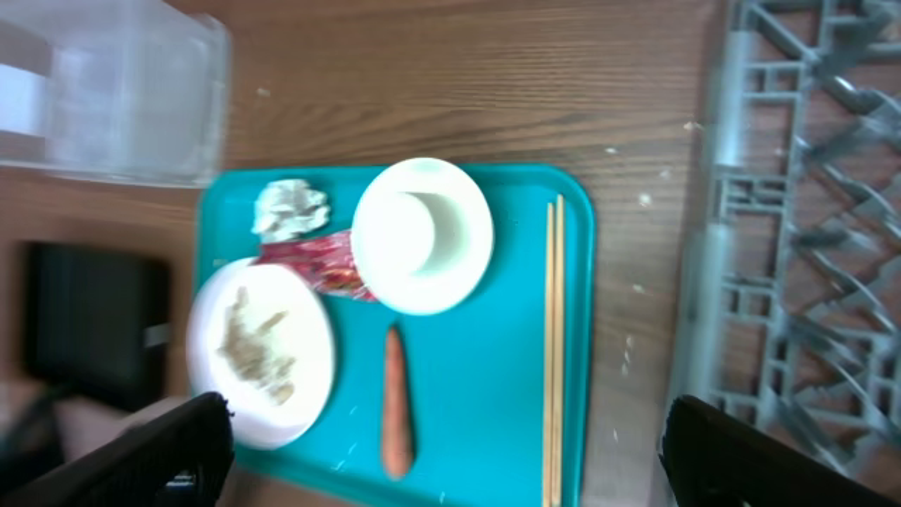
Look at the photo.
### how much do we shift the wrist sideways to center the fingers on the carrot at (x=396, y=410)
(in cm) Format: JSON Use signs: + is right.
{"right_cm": -4.5}

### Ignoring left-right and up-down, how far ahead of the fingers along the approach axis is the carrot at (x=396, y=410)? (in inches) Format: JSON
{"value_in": 8.9}

